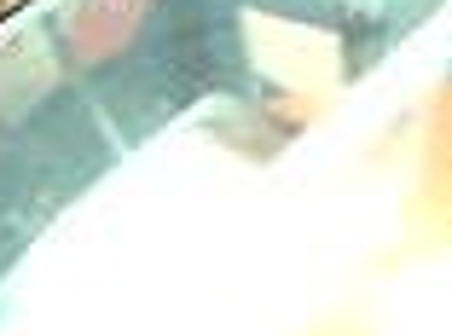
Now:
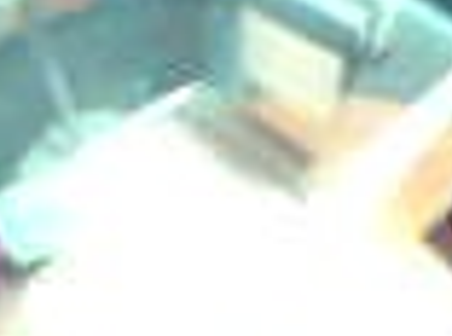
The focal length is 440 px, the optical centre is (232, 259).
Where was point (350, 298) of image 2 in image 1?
[395, 281]
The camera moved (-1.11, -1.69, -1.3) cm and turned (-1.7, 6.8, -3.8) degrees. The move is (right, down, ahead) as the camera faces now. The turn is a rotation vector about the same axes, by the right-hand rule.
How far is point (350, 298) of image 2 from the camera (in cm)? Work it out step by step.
Match in image 1: (395, 281)
Lens distortion: too large to triangulate
Estimated depth: about 33.0 cm
